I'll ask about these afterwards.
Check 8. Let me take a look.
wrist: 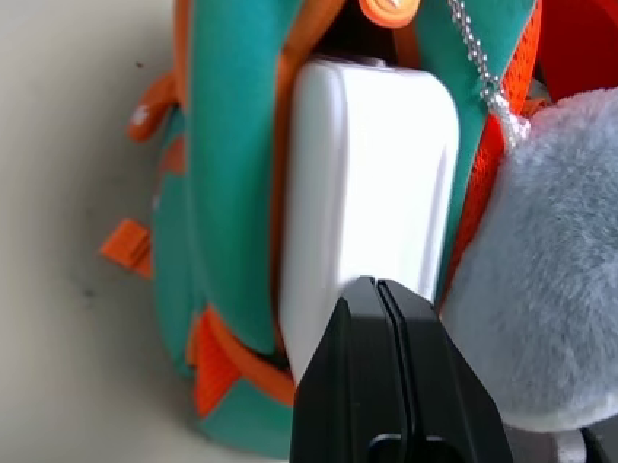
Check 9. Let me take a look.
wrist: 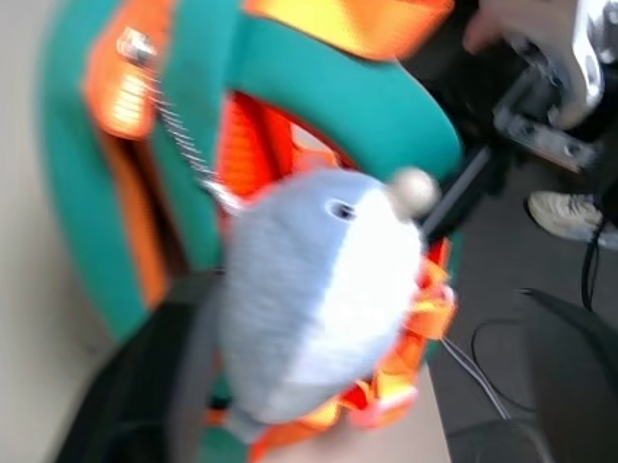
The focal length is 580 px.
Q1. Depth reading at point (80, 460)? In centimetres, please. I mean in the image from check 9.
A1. Roughly 7.3 centimetres.

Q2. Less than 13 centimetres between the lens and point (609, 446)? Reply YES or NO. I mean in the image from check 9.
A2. YES.

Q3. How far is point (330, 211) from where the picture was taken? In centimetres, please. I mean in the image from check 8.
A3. Roughly 12.1 centimetres.

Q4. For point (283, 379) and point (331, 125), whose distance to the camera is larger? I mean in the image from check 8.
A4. Point (283, 379).

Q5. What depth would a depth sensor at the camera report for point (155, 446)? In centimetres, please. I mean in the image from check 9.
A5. Roughly 8.1 centimetres.

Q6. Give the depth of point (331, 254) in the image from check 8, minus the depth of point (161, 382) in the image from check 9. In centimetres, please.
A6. 3.6 centimetres.

